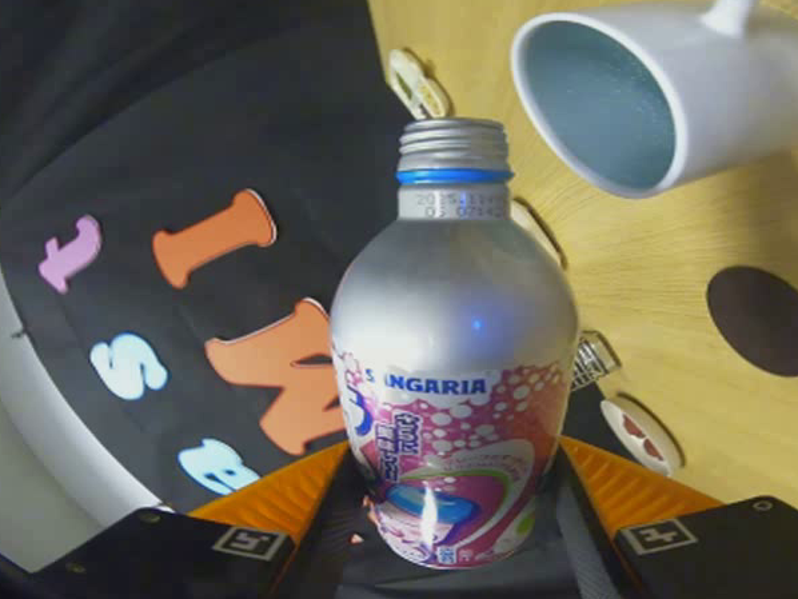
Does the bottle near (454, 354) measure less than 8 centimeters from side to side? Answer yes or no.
yes

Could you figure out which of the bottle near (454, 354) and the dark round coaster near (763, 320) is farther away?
dark round coaster

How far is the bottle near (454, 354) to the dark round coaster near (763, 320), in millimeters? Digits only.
213

